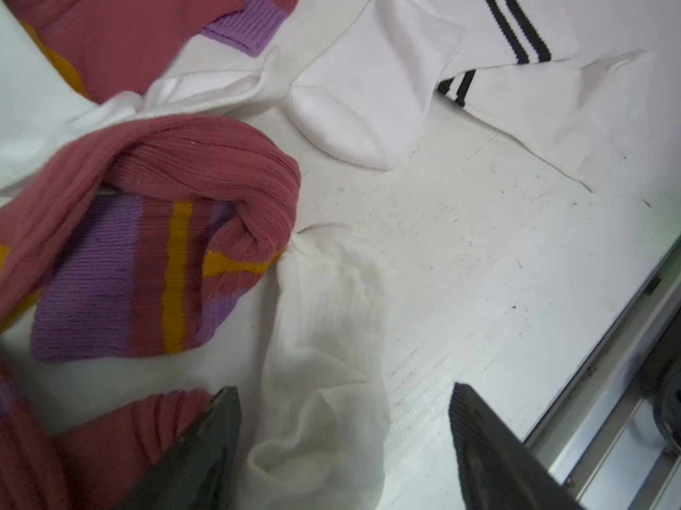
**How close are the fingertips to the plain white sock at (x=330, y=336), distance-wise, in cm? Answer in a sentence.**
Measured at the fingertips, my distance to the plain white sock at (x=330, y=336) is 6.6cm.

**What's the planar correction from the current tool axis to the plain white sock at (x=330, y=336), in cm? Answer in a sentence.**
In the gripper's own frame, pointing the fingers straight at the plain white sock at (x=330, y=336) calls for a shift of 0.8cm left and 3.3cm down.

